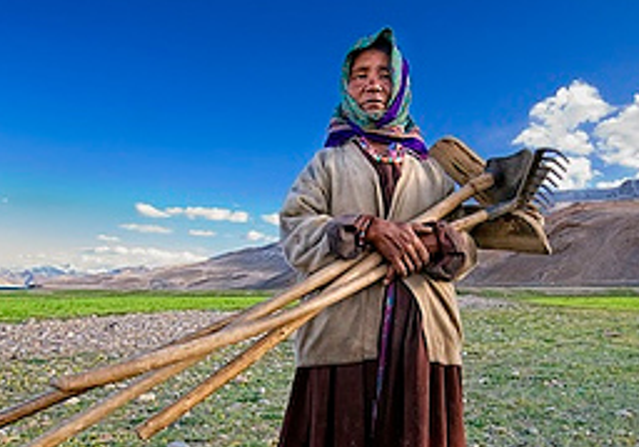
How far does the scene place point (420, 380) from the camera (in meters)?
2.16

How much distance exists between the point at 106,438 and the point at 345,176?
395 centimetres

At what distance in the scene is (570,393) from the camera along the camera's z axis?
646 cm

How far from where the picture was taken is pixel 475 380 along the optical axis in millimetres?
7265

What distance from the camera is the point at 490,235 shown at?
2.48 metres

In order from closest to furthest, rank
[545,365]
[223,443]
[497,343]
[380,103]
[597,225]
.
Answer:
[380,103], [223,443], [545,365], [497,343], [597,225]

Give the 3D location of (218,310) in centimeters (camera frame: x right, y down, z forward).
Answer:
(-490, 443, 2910)

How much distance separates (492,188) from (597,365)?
7339 mm

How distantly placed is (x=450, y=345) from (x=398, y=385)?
0.28m

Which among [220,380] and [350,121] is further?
[350,121]

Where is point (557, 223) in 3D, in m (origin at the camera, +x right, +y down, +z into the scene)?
(30.50, 0.04, 71.53)

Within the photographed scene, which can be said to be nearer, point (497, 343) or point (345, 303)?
point (345, 303)

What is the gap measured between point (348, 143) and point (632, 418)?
4777mm

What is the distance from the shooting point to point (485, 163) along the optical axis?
2524mm

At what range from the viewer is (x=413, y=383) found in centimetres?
218

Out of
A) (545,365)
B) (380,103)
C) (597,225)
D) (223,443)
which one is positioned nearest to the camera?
(380,103)

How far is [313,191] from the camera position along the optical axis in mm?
2364

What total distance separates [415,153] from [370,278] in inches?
26.4

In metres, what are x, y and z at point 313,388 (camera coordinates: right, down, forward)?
(-0.02, 0.66, 2.26)

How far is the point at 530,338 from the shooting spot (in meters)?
12.0

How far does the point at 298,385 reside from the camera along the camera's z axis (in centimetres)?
238

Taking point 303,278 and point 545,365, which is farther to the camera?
point 545,365

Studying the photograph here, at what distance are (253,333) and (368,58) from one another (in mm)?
1232
